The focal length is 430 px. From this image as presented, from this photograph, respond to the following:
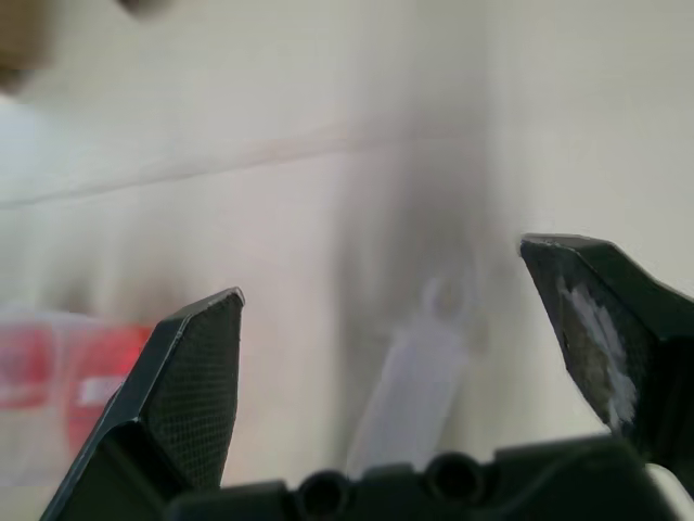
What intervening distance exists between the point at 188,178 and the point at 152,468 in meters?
0.273

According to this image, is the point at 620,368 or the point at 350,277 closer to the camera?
the point at 620,368

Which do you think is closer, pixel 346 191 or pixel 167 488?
pixel 167 488

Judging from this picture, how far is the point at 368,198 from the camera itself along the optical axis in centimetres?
24.1

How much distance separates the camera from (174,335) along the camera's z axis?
73mm

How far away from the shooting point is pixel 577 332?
0.077m

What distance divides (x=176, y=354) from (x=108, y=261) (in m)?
0.284

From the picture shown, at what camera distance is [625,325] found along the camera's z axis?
0.063 m

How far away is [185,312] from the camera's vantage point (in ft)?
0.270

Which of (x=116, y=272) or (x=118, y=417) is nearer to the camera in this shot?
(x=118, y=417)

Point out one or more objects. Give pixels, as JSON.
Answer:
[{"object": "syringe", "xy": [418, 369]}]

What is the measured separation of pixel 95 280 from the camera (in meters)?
0.314

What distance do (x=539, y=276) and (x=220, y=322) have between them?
2.73 inches

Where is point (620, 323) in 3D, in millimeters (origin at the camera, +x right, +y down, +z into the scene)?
(42, 10, 64)

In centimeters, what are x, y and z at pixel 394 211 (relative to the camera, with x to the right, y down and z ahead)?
(2.8, -2.6, 23.1)

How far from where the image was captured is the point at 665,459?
62mm

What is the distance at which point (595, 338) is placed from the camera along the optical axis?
7.1 cm
